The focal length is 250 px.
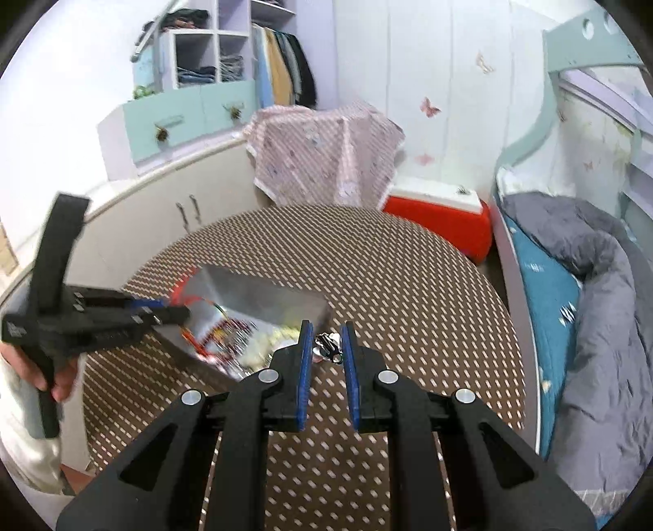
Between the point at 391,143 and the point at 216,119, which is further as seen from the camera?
the point at 391,143

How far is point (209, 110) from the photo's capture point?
85.2 cm

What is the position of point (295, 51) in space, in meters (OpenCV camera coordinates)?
(-0.176, -1.262, 1.078)

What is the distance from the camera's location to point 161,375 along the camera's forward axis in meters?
0.208

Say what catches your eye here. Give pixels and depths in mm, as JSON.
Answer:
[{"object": "tin", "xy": [261, 297], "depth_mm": 238}]

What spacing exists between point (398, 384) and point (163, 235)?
92.2 cm

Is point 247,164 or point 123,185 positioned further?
point 247,164

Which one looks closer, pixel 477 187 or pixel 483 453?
pixel 483 453

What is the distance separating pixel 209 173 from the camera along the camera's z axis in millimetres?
885

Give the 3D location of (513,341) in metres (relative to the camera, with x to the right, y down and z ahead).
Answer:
(0.218, 0.087, 0.222)

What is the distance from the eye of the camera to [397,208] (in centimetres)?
137.9

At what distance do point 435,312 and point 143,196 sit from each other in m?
0.863

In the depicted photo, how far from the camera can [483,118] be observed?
1.117m

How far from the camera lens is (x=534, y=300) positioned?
0.615 metres

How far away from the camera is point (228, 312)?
27.7cm

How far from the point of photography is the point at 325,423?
181 mm

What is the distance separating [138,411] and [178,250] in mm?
289

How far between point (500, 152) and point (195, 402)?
1770mm
